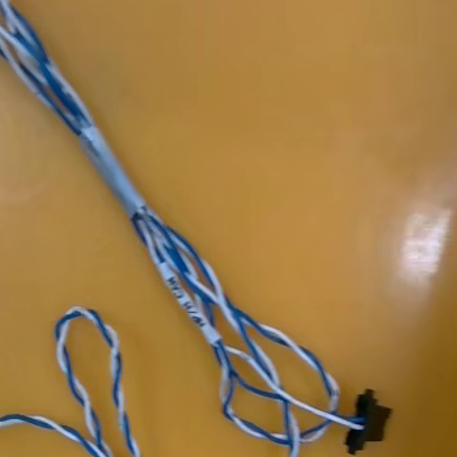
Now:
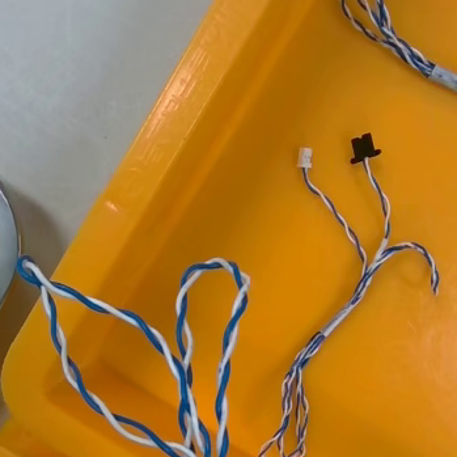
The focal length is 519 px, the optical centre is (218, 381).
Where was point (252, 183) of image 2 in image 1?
out of view
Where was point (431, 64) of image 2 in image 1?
out of view
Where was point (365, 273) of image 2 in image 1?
out of view
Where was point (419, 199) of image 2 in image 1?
out of view
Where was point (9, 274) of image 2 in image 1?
out of view
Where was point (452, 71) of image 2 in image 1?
out of view
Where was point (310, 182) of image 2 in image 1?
out of view
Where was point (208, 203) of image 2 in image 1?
out of view
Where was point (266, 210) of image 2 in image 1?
out of view
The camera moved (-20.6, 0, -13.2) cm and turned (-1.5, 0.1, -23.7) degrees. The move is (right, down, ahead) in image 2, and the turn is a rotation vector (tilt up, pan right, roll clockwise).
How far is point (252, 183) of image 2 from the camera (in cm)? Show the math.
Same point in image 1: out of view, so can't triangulate
Depth ≈ 23.7 cm
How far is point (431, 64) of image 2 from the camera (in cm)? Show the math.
Same point in image 1: out of view, so can't triangulate
Depth ≈ 21.9 cm
